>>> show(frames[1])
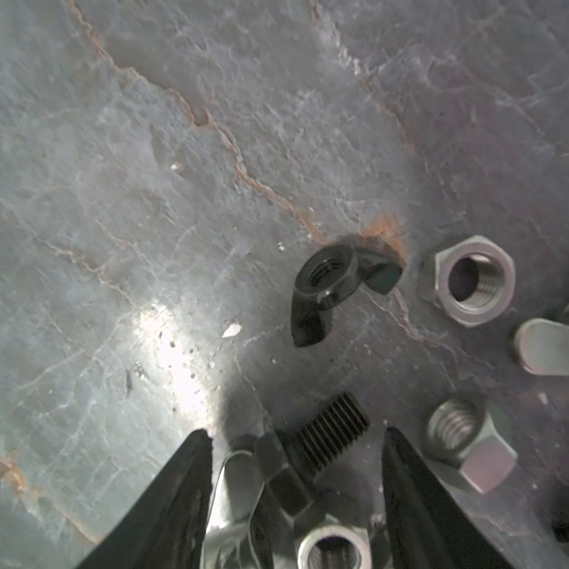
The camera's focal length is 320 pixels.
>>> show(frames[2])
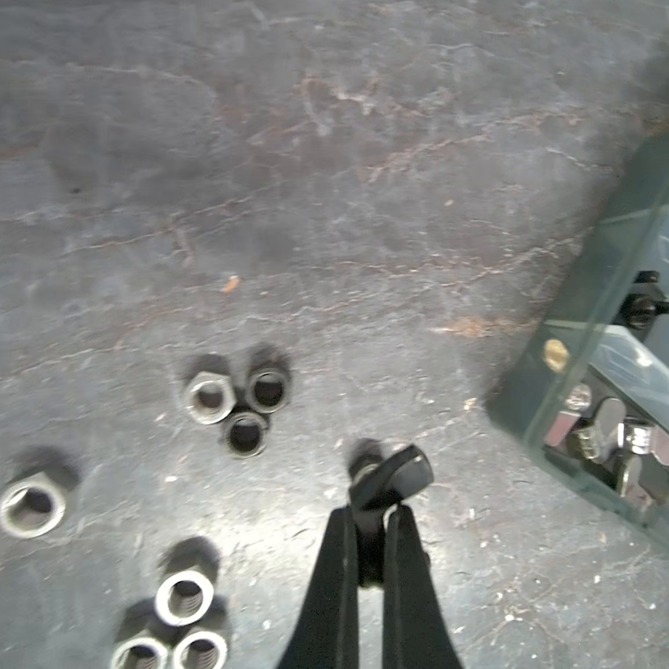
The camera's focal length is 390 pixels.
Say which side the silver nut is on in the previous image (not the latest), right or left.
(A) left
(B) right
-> B
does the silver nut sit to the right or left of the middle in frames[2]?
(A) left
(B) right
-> A
